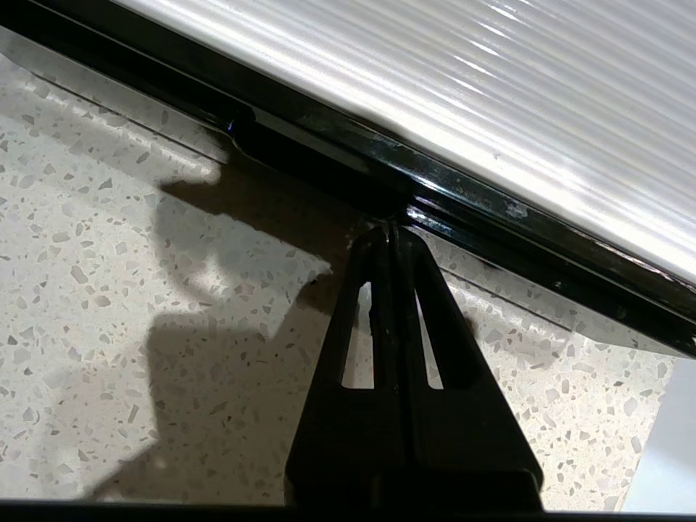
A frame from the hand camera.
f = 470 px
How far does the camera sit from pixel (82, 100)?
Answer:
Somewhere near 17.0 centimetres.
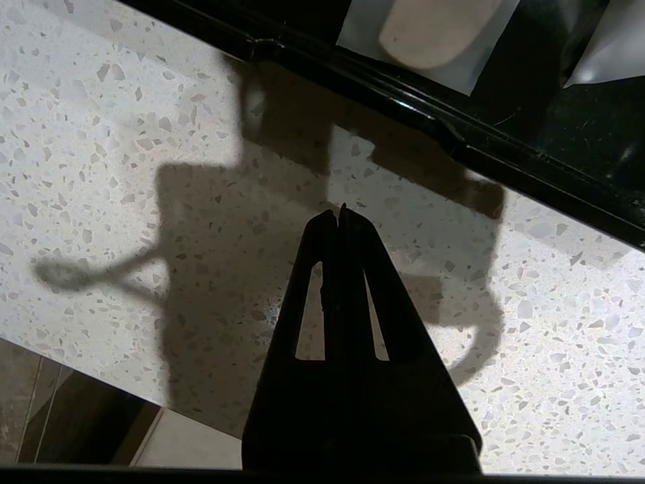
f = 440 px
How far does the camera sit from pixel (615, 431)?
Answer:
Somewhere near 17.7 centimetres.
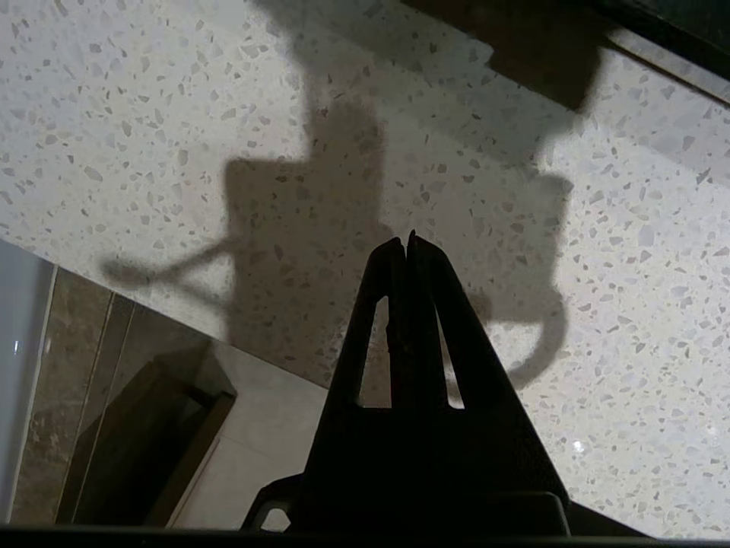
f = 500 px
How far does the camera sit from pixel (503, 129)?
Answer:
Somewhere near 16.0 centimetres.
